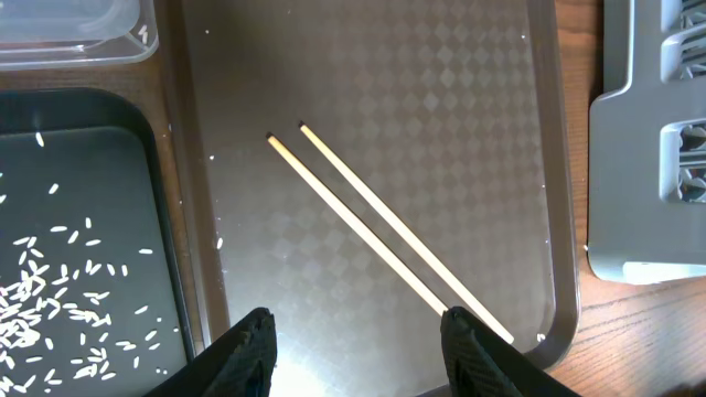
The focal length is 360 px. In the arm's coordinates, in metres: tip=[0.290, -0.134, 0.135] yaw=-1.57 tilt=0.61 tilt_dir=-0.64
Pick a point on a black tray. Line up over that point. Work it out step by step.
Black tray: pixel (96, 156)
Going straight down, the gripper lands at: (266, 255)
Error right in the image ≈ -0.091 m
Error up in the image ≈ 0.057 m
Image right, in the arm's axes = (cos(yaw), sin(yaw)) = (cos(-1.57), sin(-1.57)) = (0.001, -1.000)
Image up, in the arm's axes = (-sin(yaw), cos(yaw)) = (1.000, 0.001)
Move = error right · image right + error up · image up = -0.091 · (0.001, -1.000) + 0.057 · (1.000, 0.001) = (0.057, 0.091) m
Goal = tip + move = (0.290, -0.134) + (0.057, 0.091) = (0.347, -0.043) m
Distance to move = √(0.057² + 0.091²) = 0.107 m
Lined up before moving (within 0.02 m)? 0.107 ≥ 0.02, so no
